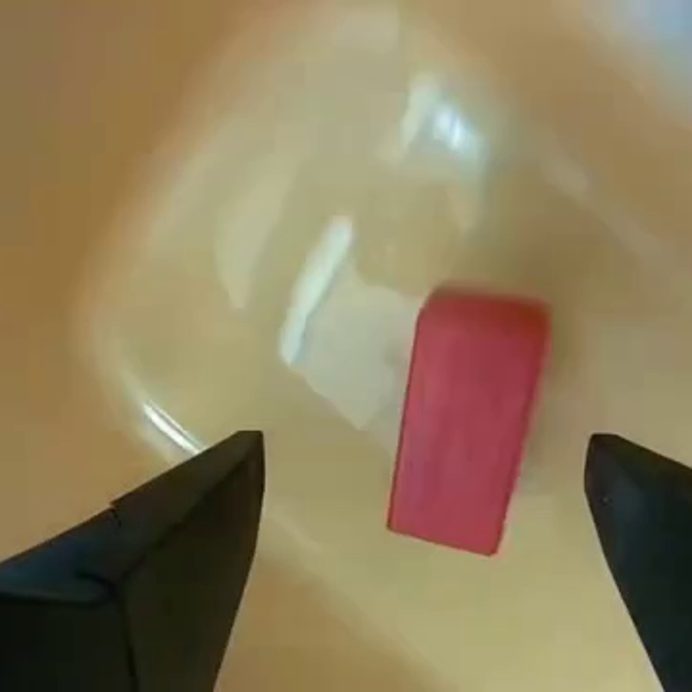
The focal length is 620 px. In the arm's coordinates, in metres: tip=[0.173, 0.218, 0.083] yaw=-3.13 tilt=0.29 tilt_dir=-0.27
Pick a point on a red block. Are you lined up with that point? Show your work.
Red block: at (464, 418)
Spot straight below the gripper: (464, 389)
Error right in the image ≈ 0.001 m
Error up in the image ≈ -0.008 m
Image right, in the arm's axes = (cos(yaw), sin(yaw)) = (cos(-3.13), sin(-3.13)) = (-1.000, -0.012)
Image up, in the arm's axes = (-sin(yaw), cos(yaw)) = (0.012, -1.000)
Move = error right · image right + error up · image up = 0.001 · (-1.000, -0.012) + (-0.008) · (0.012, -1.000) = (-0.001, 0.008) m
Goal = tip + move = (0.173, 0.218) + (-0.001, 0.008) = (0.172, 0.226) m
Length of the move = √((-0.001)² + 0.008²) = 0.008 m
Lined up (within 0.02 m)? 0.008 < 0.02, so yes
